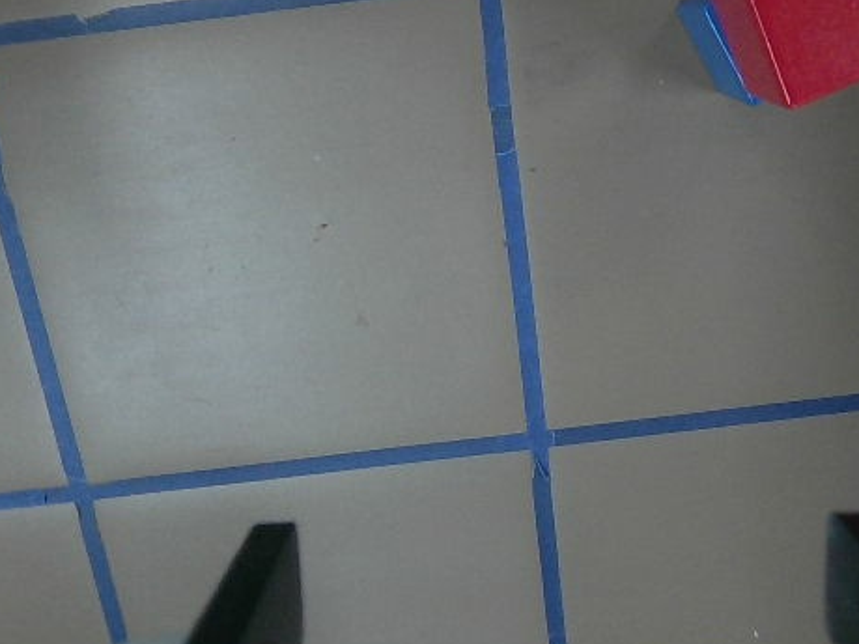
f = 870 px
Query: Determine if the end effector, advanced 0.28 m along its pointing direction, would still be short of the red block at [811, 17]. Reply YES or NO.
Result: NO
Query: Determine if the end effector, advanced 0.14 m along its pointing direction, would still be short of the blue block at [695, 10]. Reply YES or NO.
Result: YES
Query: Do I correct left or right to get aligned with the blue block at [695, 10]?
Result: Hmm, right.
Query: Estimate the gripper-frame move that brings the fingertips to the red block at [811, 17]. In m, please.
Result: It's 0.101 m right, 0.114 m up and 0.164 m forward in the gripper's frame.
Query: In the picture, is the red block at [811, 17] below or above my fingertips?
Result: The red block at [811, 17] appears above the fingertips in the picture.
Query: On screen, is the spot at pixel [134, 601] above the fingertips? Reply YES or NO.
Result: NO.
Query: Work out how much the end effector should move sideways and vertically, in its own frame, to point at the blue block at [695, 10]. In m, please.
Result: You'd move 0.074 m right and 0.125 m up.
